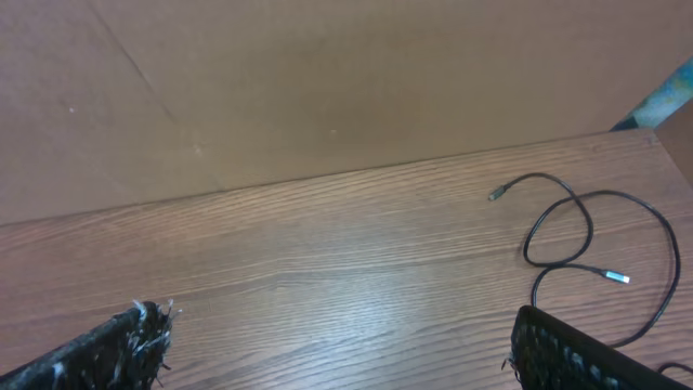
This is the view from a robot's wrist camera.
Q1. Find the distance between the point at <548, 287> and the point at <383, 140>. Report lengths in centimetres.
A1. Around 31.5 cm.

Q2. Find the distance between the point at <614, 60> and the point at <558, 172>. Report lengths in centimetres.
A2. Around 18.4 cm.

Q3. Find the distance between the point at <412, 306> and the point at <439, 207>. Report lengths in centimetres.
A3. Around 16.0 cm.

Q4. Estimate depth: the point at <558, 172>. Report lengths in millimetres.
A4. Around 570 mm.

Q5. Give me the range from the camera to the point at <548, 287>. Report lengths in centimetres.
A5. Around 49.0 cm.

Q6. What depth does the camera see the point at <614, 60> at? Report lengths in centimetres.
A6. Around 45.1 cm.

